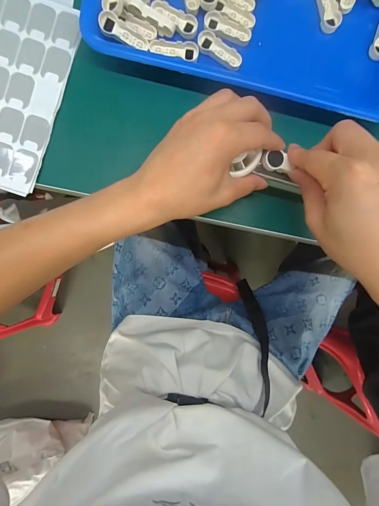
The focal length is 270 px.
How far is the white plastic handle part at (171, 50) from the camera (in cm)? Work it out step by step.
Edges: (149, 43), (198, 54)
Physical span ~ 5.2 cm
Span in the image = sqrt((198 - 149)**2 + (54 - 43)**2) = 50 px
Depth = focal length * physical span / span in the image = 270 * 5.2 / 50 = 28.1 cm
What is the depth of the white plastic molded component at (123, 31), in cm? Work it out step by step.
Edges: (100, 12), (146, 51)
Physical span ~ 6.0 cm
Span in the image = sqrt((146 - 100)**2 + (51 - 12)**2) = 60 px
Depth = focal length * physical span / span in the image = 270 * 6.0 / 60 = 27.0 cm
